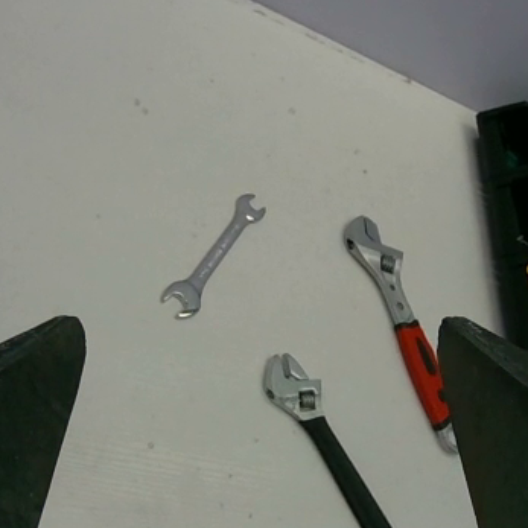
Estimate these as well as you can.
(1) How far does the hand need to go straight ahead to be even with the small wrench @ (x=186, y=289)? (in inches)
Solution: approx. 8 inches
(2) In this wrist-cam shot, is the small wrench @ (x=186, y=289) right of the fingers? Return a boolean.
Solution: false
